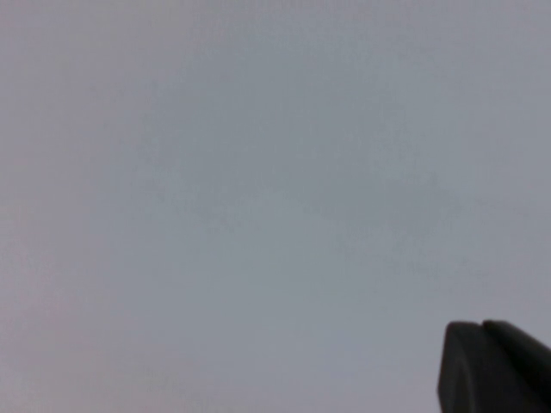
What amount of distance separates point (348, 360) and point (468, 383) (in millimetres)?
253

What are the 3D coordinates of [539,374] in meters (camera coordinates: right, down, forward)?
(0.046, 0.028, 0.089)

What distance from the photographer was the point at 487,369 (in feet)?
0.295

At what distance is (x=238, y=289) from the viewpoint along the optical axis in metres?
0.331

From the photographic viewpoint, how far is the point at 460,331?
0.106 metres

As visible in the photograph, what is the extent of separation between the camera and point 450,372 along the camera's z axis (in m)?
0.107

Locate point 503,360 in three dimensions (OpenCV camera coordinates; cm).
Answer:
(4.2, 2.6, 9.3)

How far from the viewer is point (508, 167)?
283 millimetres

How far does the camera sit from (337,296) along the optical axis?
0.319 m

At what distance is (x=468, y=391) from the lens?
0.087m

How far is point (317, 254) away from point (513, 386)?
227 mm

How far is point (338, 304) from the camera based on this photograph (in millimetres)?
321

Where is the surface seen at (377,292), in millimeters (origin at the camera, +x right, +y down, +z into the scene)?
(65, 48, 314)

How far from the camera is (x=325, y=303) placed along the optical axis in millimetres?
323
